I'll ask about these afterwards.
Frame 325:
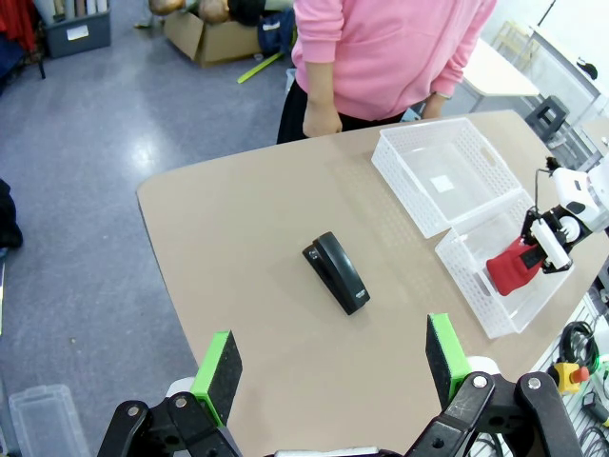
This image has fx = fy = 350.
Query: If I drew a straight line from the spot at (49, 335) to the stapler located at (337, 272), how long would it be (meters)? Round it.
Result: 1.27
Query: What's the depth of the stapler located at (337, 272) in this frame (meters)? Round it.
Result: 0.46
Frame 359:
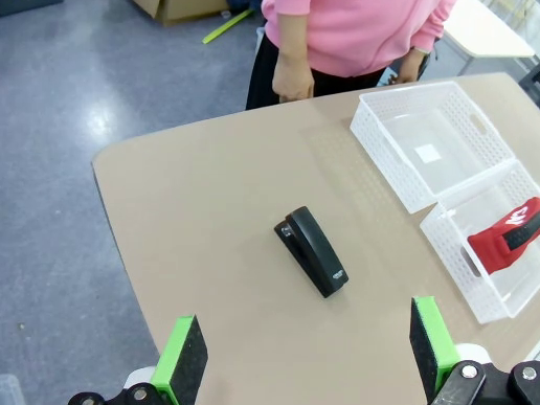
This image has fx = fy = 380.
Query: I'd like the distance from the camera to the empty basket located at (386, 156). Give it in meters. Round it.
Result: 0.59
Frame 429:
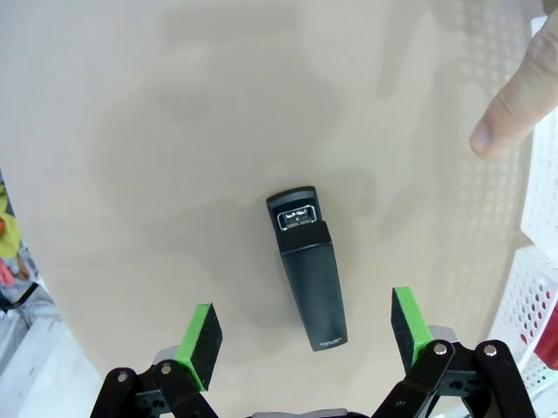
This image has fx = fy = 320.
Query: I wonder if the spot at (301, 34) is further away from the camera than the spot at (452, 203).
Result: no
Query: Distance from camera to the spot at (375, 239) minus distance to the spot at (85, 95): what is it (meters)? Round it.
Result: 0.06
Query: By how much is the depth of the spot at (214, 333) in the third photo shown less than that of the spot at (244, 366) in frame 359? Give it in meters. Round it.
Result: 0.28
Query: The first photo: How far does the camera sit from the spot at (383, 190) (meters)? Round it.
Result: 0.63
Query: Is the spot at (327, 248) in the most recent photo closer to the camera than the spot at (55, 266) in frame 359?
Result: yes
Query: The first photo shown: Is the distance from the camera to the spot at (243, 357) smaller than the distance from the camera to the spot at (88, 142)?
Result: yes
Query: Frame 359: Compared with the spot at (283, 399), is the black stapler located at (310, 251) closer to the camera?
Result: no
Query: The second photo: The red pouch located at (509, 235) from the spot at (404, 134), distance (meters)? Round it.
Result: 0.28
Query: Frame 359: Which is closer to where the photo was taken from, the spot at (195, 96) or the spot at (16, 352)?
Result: spot at (16, 352)
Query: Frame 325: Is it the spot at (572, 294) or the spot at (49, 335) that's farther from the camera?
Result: spot at (49, 335)
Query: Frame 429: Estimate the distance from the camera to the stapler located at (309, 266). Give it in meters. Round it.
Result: 0.16
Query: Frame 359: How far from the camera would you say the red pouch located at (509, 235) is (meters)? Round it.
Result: 0.50
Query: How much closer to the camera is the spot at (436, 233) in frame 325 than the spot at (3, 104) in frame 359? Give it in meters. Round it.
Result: 1.00
